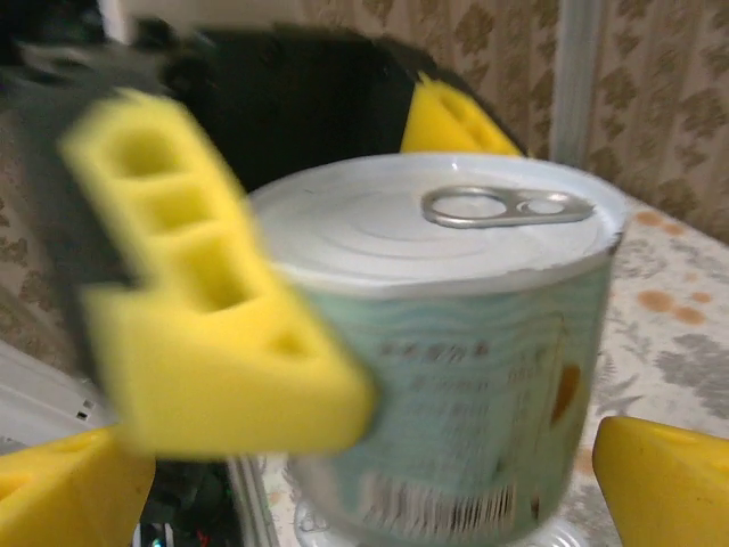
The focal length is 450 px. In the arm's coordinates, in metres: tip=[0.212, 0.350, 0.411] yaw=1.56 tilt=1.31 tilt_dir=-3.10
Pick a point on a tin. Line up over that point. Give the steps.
Tin: at (474, 324)
Spot straight below the gripper: (373, 442)
Error right in the image: about 0.022 m
Error up in the image: about -0.008 m (measured parallel to the ground, though from here the point appears above the landing spot)
Image right, in the arm's axes = (cos(yaw), sin(yaw)) = (cos(1.56), sin(1.56)) = (0.011, 1.000)
Image up, in the arm's axes = (-sin(yaw), cos(yaw)) = (-1.000, 0.011)
Move = error right * image right + error up * image up = 0.022 * (0.011, 1.000) + (-0.008) * (-1.000, 0.011) = (0.008, 0.022) m
New position = tip + move = (0.212, 0.350) + (0.008, 0.022) = (0.220, 0.372) m
Length of the move = sqrt(0.008^2 + 0.022^2) = 0.023 m
Lined up before moving (within 0.02 m)? 0.023 >= 0.02, so no
